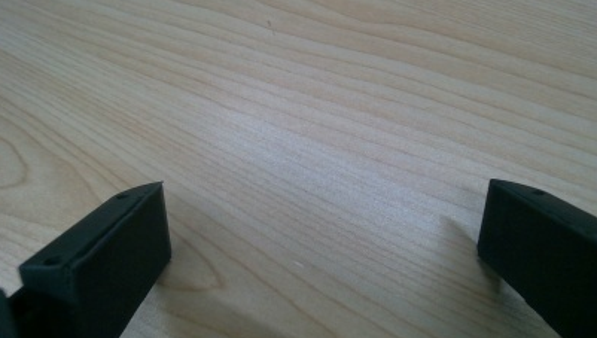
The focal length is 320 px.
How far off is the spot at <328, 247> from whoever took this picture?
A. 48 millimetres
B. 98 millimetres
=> B. 98 millimetres
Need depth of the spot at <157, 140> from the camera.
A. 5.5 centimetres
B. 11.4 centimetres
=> B. 11.4 centimetres
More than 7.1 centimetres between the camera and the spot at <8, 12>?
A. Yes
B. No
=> A. Yes
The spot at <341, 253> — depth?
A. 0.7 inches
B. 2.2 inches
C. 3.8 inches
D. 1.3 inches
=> C. 3.8 inches
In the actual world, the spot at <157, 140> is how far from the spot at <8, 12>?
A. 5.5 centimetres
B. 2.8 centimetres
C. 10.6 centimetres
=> C. 10.6 centimetres
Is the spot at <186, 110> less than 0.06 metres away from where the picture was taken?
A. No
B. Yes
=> A. No
